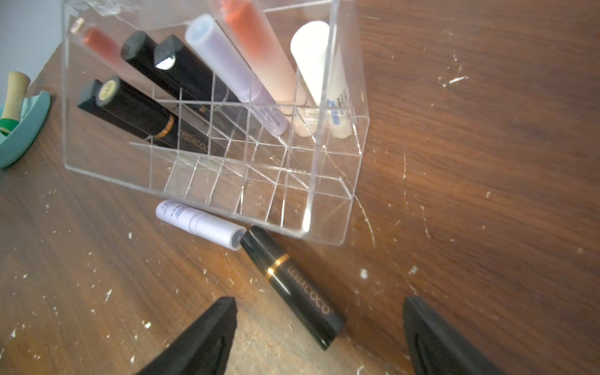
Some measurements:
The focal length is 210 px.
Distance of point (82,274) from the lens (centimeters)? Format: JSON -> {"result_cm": 20.7}
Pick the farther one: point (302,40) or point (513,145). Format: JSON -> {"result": "point (513,145)"}
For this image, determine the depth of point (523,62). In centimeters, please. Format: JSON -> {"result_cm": 13.9}
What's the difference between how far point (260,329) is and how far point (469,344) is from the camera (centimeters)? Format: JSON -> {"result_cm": 7.6}
